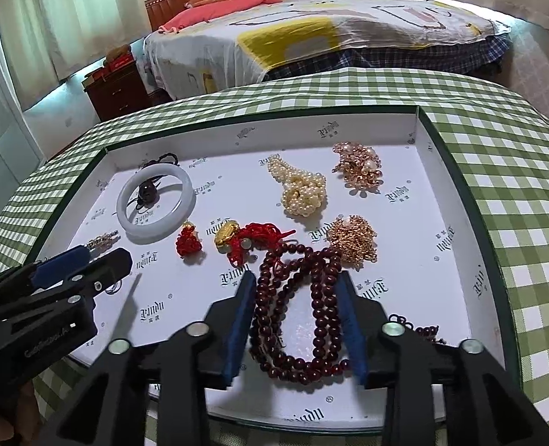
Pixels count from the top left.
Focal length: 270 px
At what distance from the camera does the surface at <413, 231> appear? Use a full sentence.
The surface at <413, 231> appears at a camera distance of 0.147m.
Please tell me the depth of the surface at <119, 211> as seen from the camera. Use a full sentence.
Looking through the camera, the surface at <119, 211> is about 0.193m away.
Can you tell me whether the surface at <223, 72> or the surface at <290, 262> is closer to the camera? Use a full sentence.
Of the surface at <223, 72> and the surface at <290, 262>, nearest the camera position is the surface at <290, 262>.
